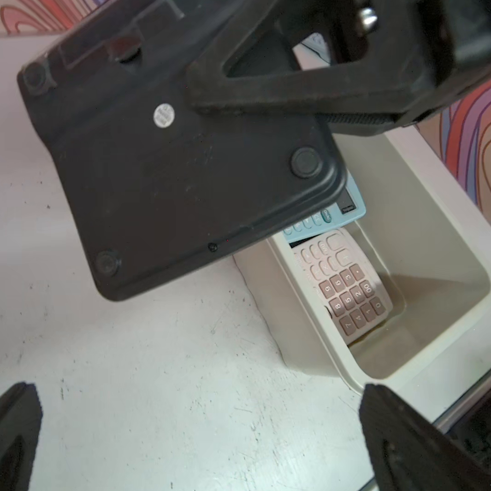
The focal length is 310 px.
Could you estimate how far the calculator located at <347, 210> is from the fingertips of the gripper (m)? Answer in JSON.
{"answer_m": 0.340}

